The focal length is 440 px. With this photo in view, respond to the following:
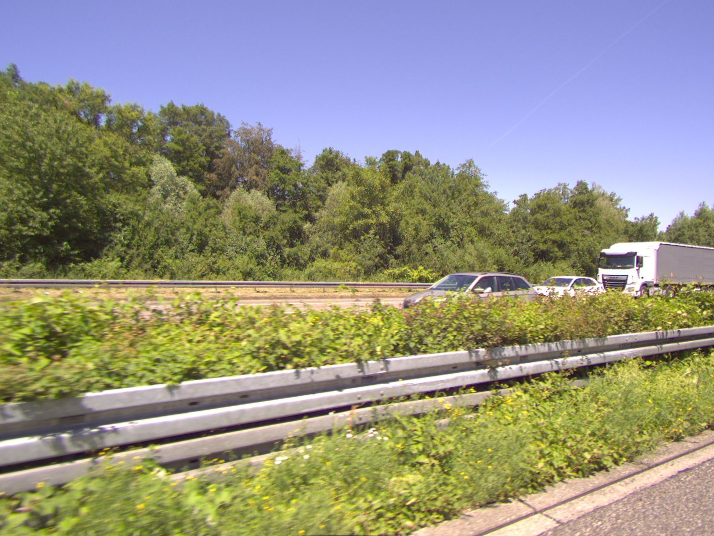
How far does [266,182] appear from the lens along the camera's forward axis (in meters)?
62.6

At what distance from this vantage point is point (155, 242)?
24.3 metres

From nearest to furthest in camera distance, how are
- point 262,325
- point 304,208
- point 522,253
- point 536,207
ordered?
point 262,325 < point 522,253 < point 536,207 < point 304,208

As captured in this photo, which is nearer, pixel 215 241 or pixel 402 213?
pixel 215 241

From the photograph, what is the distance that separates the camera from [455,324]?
14.5 feet

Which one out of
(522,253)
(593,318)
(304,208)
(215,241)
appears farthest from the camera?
(304,208)

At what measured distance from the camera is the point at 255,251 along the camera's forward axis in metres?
25.7

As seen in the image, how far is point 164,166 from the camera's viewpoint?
37910 mm

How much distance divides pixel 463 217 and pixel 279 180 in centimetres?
2820

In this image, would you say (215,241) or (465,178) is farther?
(465,178)

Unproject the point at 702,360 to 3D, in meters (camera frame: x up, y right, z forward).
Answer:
(-1.26, 4.90, 6.36)

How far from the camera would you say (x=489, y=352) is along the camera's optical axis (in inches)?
167

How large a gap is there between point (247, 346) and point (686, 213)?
74.4 metres

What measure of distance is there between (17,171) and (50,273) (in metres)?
5.51

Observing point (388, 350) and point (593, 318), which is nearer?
point (388, 350)

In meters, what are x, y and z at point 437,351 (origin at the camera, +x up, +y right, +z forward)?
(-0.70, 0.70, 3.87)

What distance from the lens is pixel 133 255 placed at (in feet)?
76.4

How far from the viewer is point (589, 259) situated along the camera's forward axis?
139 ft

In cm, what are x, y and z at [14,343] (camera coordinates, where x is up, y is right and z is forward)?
(-49, -231, 290)

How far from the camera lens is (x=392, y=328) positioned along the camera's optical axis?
13.8ft

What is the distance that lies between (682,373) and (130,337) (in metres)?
5.77

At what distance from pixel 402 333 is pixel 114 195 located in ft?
78.2

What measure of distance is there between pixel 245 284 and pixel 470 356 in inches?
813
